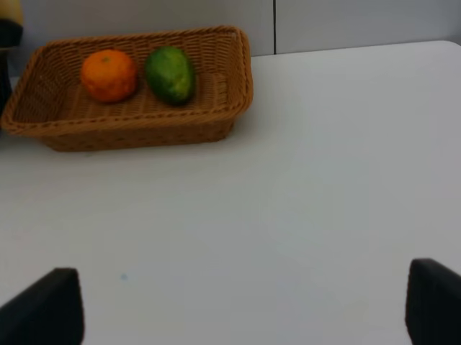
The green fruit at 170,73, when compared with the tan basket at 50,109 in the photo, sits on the right.
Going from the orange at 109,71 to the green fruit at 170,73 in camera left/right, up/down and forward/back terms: 8 cm right, 1 cm down and 1 cm back.
